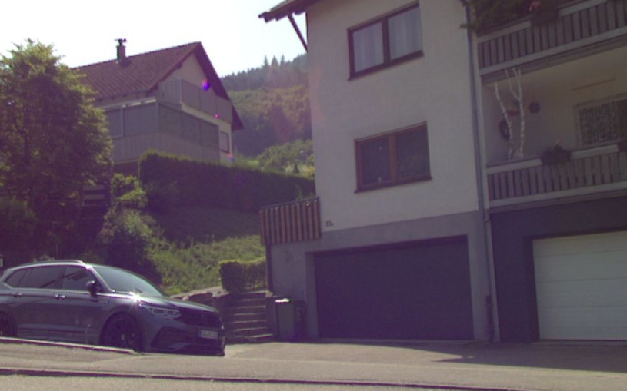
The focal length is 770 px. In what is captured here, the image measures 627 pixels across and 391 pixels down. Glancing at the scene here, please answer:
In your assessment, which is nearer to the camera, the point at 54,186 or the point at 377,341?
the point at 377,341

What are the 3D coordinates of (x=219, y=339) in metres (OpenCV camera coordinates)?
(-1.43, 2.12, 11.49)

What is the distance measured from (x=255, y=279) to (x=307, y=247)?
9.89 ft

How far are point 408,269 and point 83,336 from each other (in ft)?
29.0

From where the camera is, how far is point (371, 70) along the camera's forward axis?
18756 mm

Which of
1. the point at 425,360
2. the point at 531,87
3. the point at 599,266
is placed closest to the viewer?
the point at 425,360

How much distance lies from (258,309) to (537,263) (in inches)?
299

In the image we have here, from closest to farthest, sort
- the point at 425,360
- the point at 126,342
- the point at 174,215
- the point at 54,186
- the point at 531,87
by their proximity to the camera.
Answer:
the point at 126,342
the point at 425,360
the point at 531,87
the point at 54,186
the point at 174,215

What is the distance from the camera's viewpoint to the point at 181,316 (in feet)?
36.6

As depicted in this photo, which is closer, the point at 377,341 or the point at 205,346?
the point at 205,346

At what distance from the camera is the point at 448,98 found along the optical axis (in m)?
17.1

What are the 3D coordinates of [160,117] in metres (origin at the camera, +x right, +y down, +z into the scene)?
(-7.59, -3.74, 37.59)

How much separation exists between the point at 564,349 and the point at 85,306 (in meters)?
8.86

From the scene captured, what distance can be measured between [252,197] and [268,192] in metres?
1.50

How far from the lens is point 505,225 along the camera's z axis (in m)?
16.0

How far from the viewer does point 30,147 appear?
29844mm

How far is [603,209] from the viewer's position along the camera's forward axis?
14592 millimetres

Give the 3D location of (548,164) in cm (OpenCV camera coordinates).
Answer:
(446, -57, 1514)

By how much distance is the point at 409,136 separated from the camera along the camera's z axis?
726 inches

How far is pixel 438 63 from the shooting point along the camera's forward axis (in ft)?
56.9

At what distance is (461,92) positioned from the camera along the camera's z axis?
55.3ft

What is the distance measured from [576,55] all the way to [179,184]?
70.4 feet

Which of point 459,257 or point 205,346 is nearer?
point 205,346
